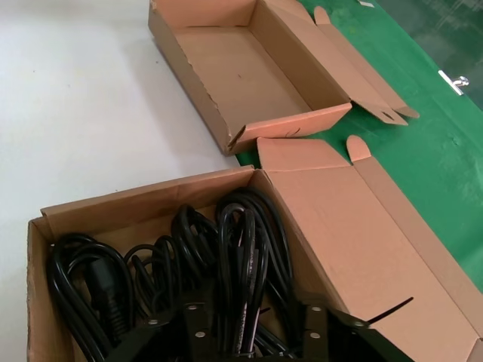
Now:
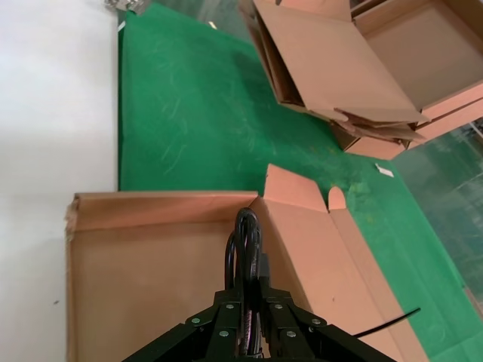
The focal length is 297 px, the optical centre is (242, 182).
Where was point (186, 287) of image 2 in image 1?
[226, 55]
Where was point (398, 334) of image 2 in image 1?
[378, 86]
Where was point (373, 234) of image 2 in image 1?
[355, 39]
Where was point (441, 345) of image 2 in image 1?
[414, 95]
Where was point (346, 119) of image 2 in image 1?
out of view
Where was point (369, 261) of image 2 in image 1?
[353, 51]
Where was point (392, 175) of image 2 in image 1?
[372, 6]
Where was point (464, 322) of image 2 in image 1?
[436, 87]
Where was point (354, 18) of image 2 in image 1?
out of view
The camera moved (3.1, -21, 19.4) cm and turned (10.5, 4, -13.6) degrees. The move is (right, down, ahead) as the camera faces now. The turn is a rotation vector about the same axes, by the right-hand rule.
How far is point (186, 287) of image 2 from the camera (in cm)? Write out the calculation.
Same point in image 1: (226, 55)
Lens distortion: small
Corrected for the turn = (226, 55) rotated by (-10.5, -4, 13.6) degrees = (229, 112)
Shift in y = 112 - 287 = -175 px
Pixels from centre = 112 - 182 = -70 px
Depth = (focal length · move down - pixels from centre · move ahead) / shift = (297 · (-21) - (-70) · 19.4) / (-175) = (-6237 - (-1358)) / (-175) = -4879 / (-175) = 27.9 cm
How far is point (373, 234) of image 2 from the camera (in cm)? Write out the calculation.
Same point in image 1: (355, 39)
Lens distortion: small
Corrected for the turn = (355, 39) rotated by (-10.5, -4, 13.6) degrees = (348, 128)
Shift in y = 128 - 234 = -106 px
Pixels from centre = 128 - 182 = -54 px
Depth = (focal length · move down - pixels from centre · move ahead) / shift = (297 · (-21) - (-54) · 19.4) / (-106) = (-6237 - (-1047.6)) / (-106) = -5189.4 / (-106) = 49.0 cm
